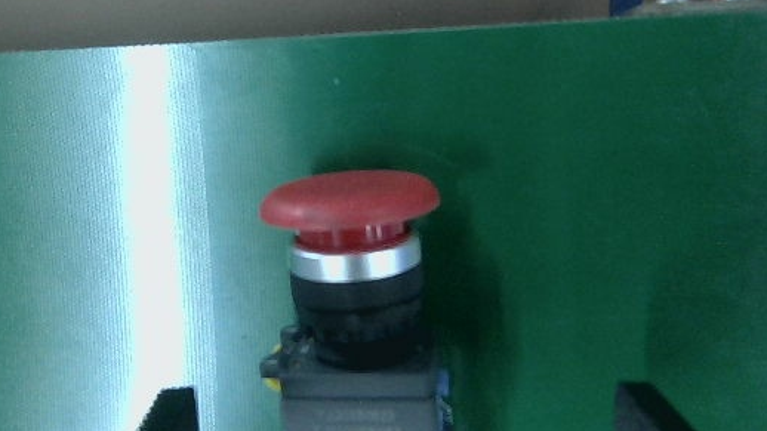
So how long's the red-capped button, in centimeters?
I make the red-capped button about 4.0cm.
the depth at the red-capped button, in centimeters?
14.9cm from the camera.
